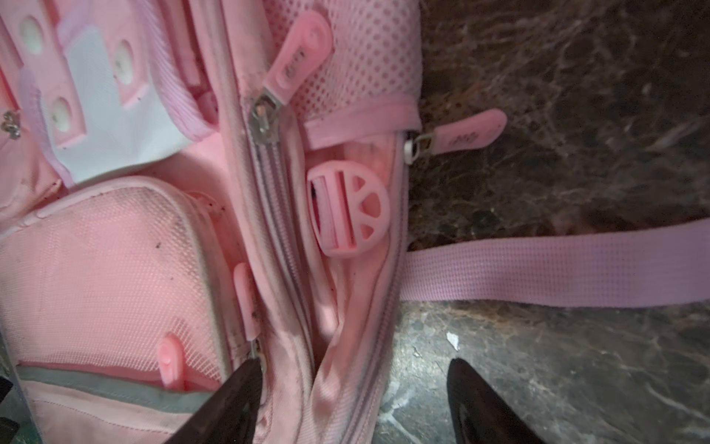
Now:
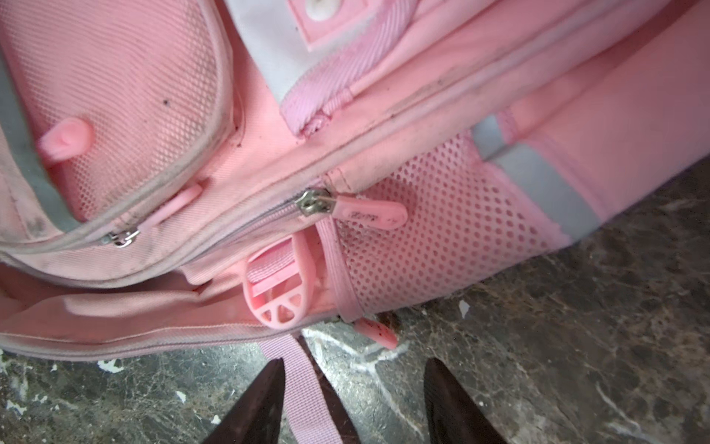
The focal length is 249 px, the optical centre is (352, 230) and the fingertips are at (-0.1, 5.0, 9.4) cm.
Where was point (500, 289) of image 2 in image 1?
[484, 311]
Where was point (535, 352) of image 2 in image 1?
[551, 366]
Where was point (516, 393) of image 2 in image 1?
[547, 415]
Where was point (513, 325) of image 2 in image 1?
[513, 344]
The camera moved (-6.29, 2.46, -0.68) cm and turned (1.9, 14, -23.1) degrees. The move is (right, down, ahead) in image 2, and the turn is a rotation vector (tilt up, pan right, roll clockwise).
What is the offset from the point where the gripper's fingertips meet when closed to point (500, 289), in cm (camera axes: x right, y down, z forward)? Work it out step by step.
Match in image 1: (484, 311)
Lens distortion: small
Without the rotation = (484, 311) rotated by (-1.9, -14, 23.1) degrees = (377, 345)
Parallax in x = 377 - 500 = -123 px
Pixels from centre = 377 - 352 = 25 px
Depth = (focal length * move right - pixels from centre * move ahead) / parallax = (249 * (-6.29) - 25 * (-0.68)) / (-123) = (-1566.21 - (-17)) / (-123) = -1549.21 / (-123) = 12.6 cm
Right of the camera ~ 7.5 cm
Down from the camera ~ 2.8 cm
Offset = (right, down, depth) - fingertips = (7.5, 2.8, 12.6) - (-0.1, 5.0, 9.4) = (7.6, -2.2, 3.2) cm
Between the fingers? no
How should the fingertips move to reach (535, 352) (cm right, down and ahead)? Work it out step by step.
Match in image 1: (551, 366)
Lens distortion: small
Without the rotation = (551, 366) rotated by (-1.9, -14, 23.1) degrees = (410, 409)
Parallax in x = 410 - 535 = -125 px
Pixels from centre = 410 - 352 = 58 px
Depth = (focal length * move right - pixels from centre * move ahead) / parallax = (249 * (-6.29) - 58 * (-0.68)) / (-125) = (-1566.21 - (-39.44)) / (-125) = -1526.77 / (-125) = 12.2 cm
Right of the camera ~ 9.0 cm
Down from the camera ~ 5.6 cm
Offset = (right, down, depth) - fingertips = (9.0, 5.6, 12.2) - (-0.1, 5.0, 9.4) = (9.1, 0.6, 2.8) cm
Between the fingers? no
